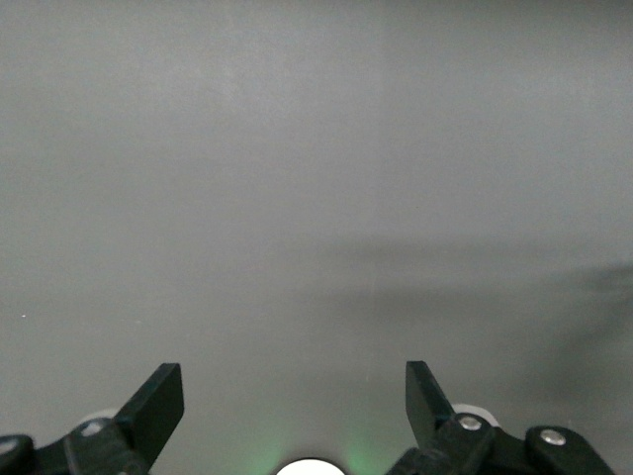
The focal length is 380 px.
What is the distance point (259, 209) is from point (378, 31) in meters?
0.292

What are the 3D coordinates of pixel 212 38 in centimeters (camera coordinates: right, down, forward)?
(-14.5, -27.5, 51.4)

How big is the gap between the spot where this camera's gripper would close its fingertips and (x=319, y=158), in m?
0.424

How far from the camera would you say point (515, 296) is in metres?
0.590

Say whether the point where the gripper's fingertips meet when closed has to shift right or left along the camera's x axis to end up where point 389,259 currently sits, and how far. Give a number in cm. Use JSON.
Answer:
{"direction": "right", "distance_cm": 11.5}

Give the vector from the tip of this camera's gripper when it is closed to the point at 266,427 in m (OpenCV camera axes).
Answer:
(-0.080, 0.255, 0.489)

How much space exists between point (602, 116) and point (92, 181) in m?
0.734

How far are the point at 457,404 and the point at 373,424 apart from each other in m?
0.144

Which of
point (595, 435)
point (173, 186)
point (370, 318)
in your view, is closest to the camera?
point (173, 186)

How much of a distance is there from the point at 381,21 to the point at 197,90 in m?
0.266

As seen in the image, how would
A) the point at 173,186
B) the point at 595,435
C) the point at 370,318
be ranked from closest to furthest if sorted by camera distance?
the point at 173,186
the point at 370,318
the point at 595,435

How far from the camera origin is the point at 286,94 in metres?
0.528

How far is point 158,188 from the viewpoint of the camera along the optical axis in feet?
1.845

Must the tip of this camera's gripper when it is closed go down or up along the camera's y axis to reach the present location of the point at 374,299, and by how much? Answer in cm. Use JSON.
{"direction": "down", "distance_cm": 2.7}

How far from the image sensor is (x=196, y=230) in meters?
0.575

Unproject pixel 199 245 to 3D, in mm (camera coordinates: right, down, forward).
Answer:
(-182, 6, 581)

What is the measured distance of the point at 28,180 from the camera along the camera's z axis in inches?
22.15

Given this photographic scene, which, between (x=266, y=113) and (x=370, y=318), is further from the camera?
(x=370, y=318)

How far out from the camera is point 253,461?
0.671 metres

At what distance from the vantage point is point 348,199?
1.839 feet

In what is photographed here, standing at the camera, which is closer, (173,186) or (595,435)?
(173,186)

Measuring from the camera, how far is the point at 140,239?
1.906ft

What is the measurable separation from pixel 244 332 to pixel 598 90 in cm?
61.9

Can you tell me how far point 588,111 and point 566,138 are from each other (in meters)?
0.044

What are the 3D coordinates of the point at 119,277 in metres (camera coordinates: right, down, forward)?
(-0.313, 0.056, 0.596)

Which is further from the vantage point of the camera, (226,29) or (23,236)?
(23,236)

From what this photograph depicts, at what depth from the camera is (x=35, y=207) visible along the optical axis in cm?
57.2
